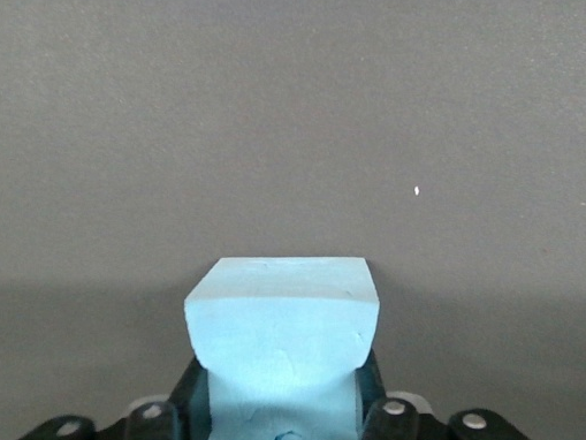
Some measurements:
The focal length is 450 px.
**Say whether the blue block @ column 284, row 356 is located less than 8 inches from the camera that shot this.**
yes

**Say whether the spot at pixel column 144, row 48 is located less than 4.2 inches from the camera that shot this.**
no

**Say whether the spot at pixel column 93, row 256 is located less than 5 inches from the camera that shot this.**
no

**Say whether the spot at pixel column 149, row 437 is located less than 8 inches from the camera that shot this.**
yes

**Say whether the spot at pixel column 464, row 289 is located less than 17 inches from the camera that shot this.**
yes

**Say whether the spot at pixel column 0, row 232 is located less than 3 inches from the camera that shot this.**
no

